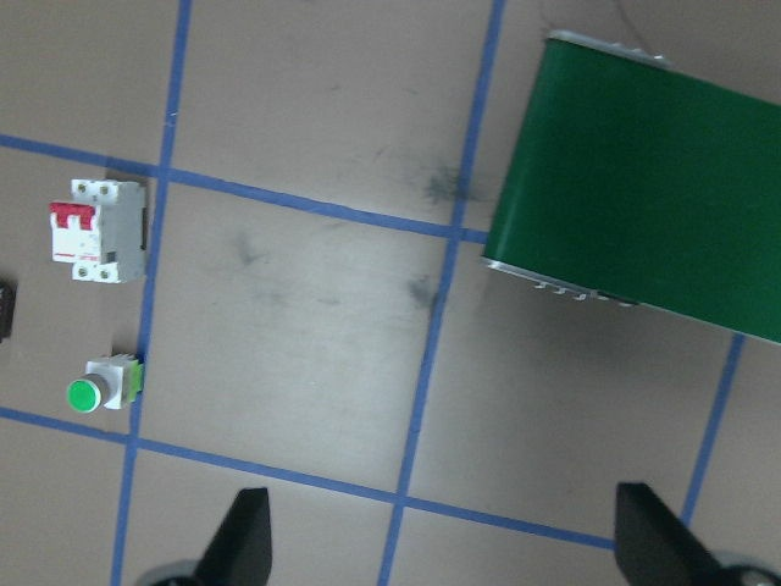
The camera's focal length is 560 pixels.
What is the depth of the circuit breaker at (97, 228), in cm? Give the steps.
Real size ≈ 7.8 cm
Edges: (97, 180), (97, 281)
Apparent size = 281 - 180 = 101 px
Depth = focal length × real size / apparent size = 560 × 7.8 / 101 = 43.2 cm
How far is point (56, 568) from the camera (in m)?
0.526
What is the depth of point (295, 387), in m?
0.486
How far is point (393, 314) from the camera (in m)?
0.471
